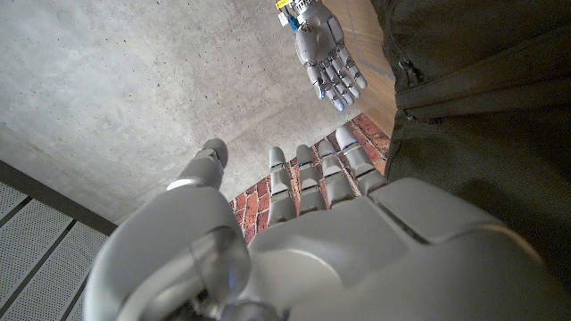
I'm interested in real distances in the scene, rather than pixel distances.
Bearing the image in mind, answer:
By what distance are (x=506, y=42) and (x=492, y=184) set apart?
92 millimetres

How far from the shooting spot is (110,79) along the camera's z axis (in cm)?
79.2

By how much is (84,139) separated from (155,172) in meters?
0.31

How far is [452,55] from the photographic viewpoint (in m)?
0.16

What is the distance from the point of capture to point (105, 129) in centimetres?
89.5

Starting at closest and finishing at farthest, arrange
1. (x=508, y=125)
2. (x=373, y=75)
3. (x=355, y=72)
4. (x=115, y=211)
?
(x=508, y=125) < (x=355, y=72) < (x=373, y=75) < (x=115, y=211)

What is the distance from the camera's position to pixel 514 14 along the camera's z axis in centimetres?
11.2

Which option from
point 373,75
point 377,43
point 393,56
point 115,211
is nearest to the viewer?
point 393,56

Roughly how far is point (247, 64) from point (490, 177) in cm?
84.7

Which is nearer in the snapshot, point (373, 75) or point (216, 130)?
point (373, 75)

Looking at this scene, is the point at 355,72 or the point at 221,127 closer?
the point at 355,72

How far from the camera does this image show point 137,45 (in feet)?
2.44

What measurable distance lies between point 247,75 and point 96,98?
0.63 meters

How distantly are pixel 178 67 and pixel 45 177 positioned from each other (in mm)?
878

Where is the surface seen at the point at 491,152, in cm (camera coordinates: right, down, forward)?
(15.8, -0.9, 14.9)

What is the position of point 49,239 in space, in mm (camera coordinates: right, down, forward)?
(-1101, 323, 944)

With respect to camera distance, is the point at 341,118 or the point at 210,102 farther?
the point at 341,118

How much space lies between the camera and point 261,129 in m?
1.00

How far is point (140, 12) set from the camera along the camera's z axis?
0.69 m

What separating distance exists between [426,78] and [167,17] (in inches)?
33.87

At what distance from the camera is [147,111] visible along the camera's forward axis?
877 millimetres

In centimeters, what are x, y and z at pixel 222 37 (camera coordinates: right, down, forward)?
(-22.8, -45.7, 77.2)

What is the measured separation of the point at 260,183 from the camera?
41.81 inches
